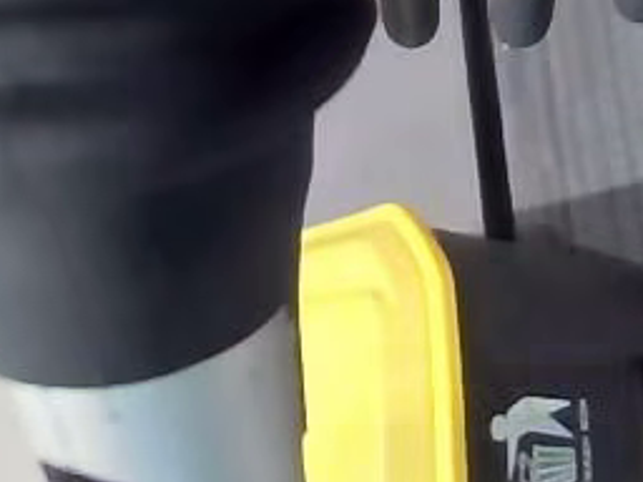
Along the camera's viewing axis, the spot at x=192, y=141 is 0.049 m out.
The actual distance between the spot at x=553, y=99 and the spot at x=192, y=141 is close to 0.961 m.
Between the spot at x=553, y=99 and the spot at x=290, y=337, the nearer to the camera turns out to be the spot at x=290, y=337.
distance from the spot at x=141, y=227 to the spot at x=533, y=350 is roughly 0.530 m
